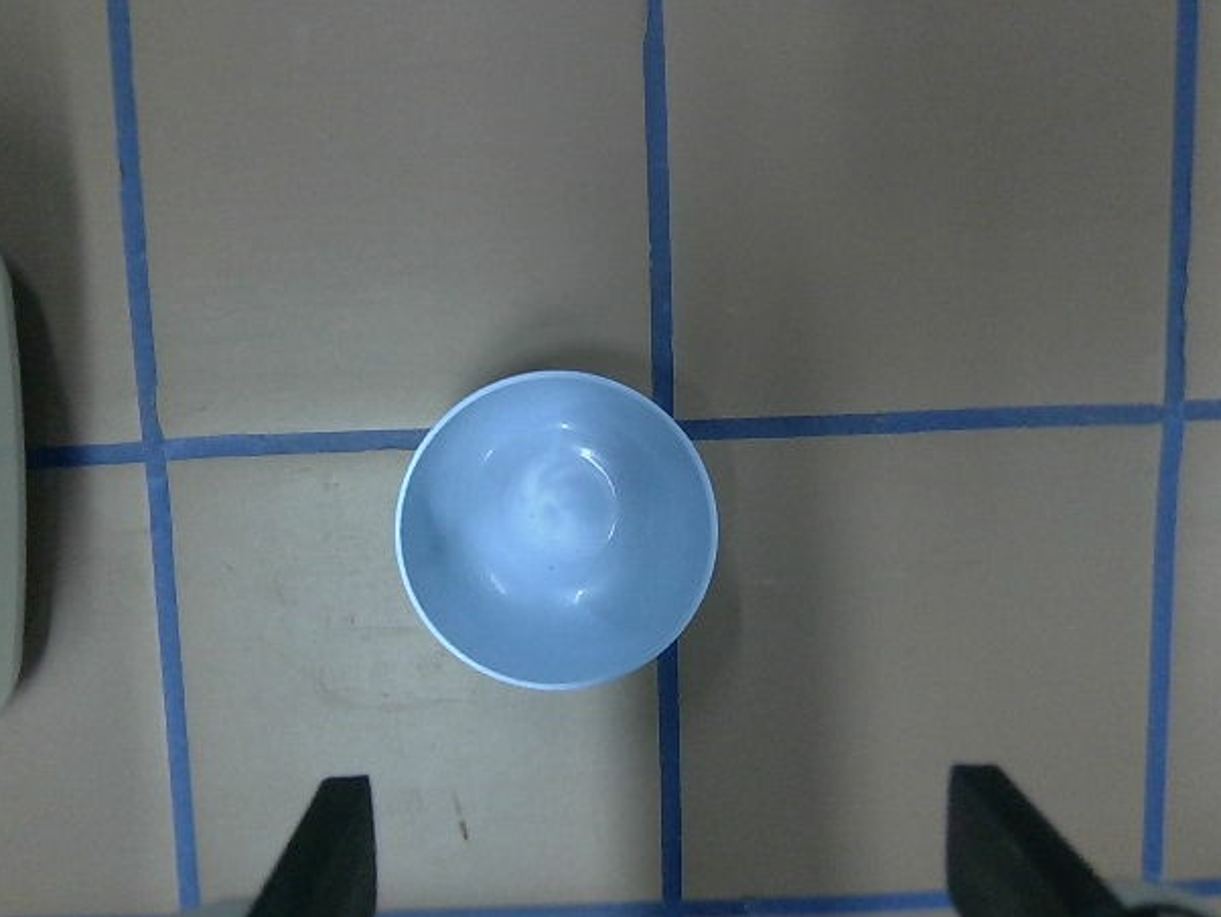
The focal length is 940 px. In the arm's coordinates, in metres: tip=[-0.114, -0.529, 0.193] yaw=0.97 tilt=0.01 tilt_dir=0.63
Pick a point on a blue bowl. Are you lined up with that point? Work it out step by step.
Blue bowl: pixel (556, 512)
Going straight down, the gripper lands at: (604, 503)
Gap right in the image: about -0.023 m
Gap up in the image: about -0.004 m
Image right, in the arm's axes = (cos(yaw), sin(yaw)) = (cos(0.97), sin(0.97)) = (0.565, 0.825)
Image up, in the arm's axes = (-sin(yaw), cos(yaw)) = (-0.825, 0.565)
Move = gap right * image right + gap up * image up = -0.023 * (0.565, 0.825) + (-0.004) * (-0.825, 0.565) = (-0.010, -0.021) m
New position = tip + move = (-0.114, -0.529) + (-0.010, -0.021) = (-0.124, -0.550) m
Distance to move = sqrt((-0.010)^2 + (-0.021)^2) = 0.023 m
Lined up (within 0.02 m)? 0.023 >= 0.02, so no
